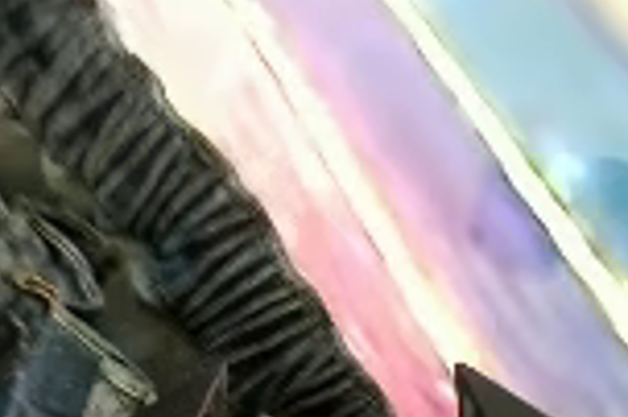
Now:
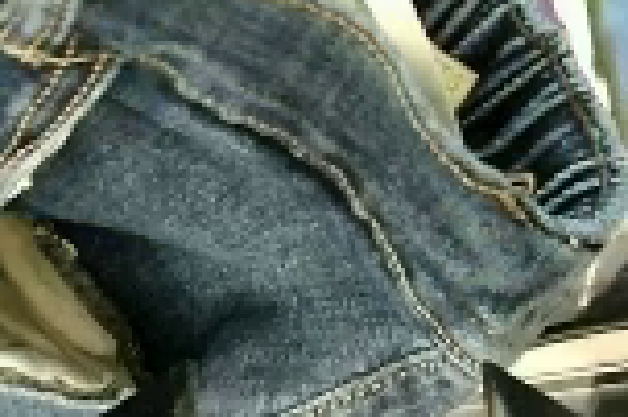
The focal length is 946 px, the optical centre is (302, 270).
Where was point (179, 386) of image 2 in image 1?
on the gripper
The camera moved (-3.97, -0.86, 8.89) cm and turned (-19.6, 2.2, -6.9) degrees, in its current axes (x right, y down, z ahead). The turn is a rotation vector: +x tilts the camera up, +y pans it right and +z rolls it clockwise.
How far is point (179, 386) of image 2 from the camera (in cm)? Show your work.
In image 1: it moves with the camera, so can't triangulate
Depth by eye ≈ 15.3 cm
